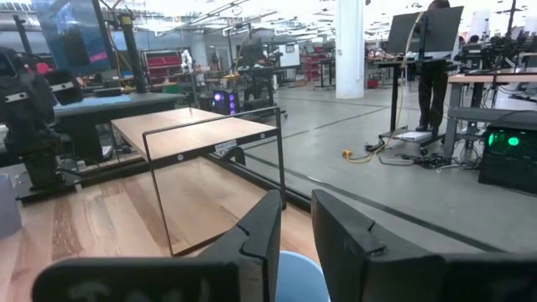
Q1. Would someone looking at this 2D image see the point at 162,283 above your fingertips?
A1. No

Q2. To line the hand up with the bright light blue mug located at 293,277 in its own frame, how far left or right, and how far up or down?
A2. Right by 1.0 centimeters, then down by 12.9 centimeters

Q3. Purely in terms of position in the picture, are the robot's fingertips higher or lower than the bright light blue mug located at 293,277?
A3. Higher

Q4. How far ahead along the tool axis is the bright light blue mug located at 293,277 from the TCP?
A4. About 8.7 centimeters

